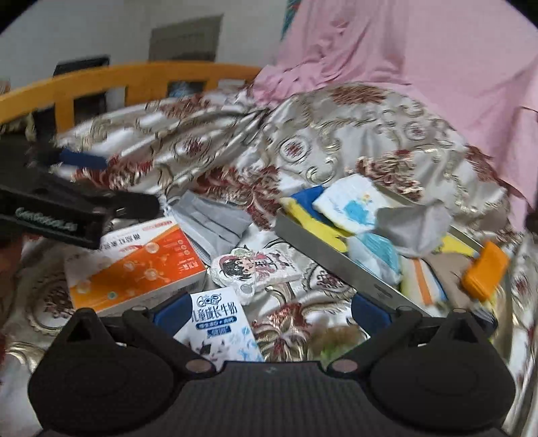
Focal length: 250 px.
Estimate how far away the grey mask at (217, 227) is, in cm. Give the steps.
Actual size ~ 8.1 cm
Opposite edges: (190, 191), (233, 248)
Apparent size = sqrt((233 - 190)**2 + (248 - 191)**2) = 71 px
Depth = focal length * actual size / apparent size = 250 * 8.1 / 71 = 28.5 cm
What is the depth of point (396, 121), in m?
0.49
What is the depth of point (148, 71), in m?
0.46
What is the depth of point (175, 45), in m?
1.37
